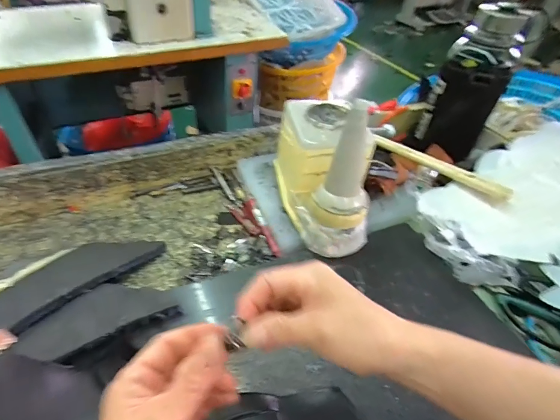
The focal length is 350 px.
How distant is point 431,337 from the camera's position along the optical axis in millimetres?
241

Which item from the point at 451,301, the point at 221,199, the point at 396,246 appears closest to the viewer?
the point at 451,301

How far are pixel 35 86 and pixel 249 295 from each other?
171.0cm

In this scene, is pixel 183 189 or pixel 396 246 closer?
pixel 396 246

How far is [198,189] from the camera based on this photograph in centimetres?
57.8

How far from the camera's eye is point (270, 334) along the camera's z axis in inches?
8.84

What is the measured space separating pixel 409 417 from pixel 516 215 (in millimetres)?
331

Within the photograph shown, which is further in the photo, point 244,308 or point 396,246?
point 396,246

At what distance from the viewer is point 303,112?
0.49 metres

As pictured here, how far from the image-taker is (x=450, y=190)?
0.54 metres

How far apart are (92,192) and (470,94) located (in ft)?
2.20

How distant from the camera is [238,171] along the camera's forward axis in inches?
24.03

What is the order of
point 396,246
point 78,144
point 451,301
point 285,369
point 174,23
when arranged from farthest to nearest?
point 78,144, point 174,23, point 396,246, point 451,301, point 285,369

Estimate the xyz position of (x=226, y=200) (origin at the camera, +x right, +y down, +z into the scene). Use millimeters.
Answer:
(-91, -16, 574)

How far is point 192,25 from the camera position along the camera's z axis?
3.750ft

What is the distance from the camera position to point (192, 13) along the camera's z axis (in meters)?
1.12

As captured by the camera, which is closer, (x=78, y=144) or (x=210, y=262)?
(x=210, y=262)

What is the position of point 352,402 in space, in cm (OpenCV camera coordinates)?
(6.8, 18.4, 34.4)

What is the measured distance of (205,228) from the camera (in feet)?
1.72

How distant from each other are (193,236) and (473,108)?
0.54m

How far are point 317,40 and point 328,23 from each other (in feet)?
0.27

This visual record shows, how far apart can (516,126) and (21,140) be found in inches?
60.21

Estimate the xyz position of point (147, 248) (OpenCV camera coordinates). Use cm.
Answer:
(-18.8, 5.4, 47.7)
